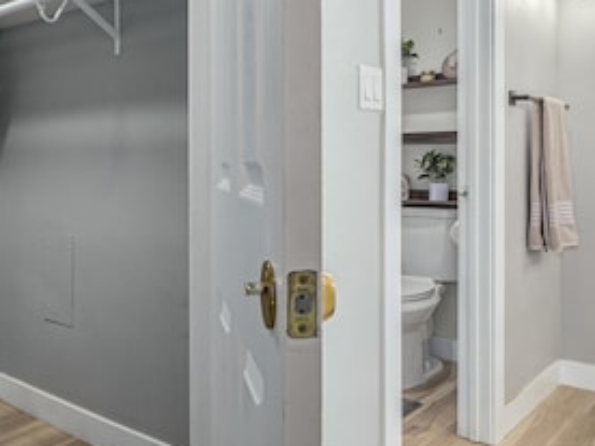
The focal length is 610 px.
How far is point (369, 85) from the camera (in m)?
1.729
